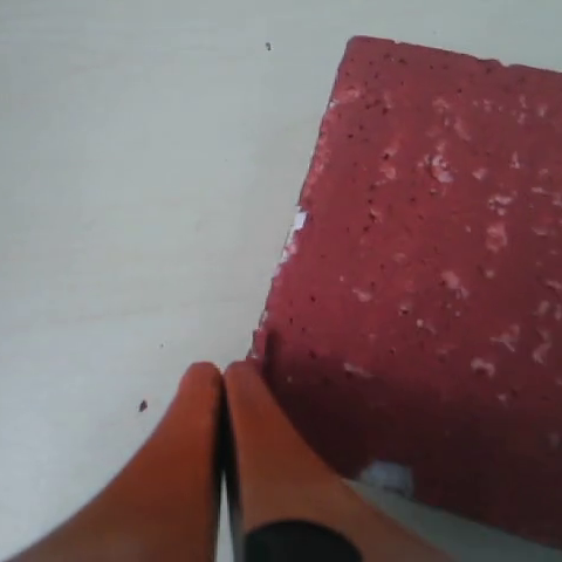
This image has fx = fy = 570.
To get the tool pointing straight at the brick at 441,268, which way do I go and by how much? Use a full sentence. The horizontal and vertical correction to target the brick at 441,268 is 5.0 centimetres right and 2.2 centimetres up.
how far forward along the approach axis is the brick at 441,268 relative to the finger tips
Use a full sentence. Counting only the direction the gripper points, the brick at 441,268 is ahead of the jaw tips by 2.2 centimetres.
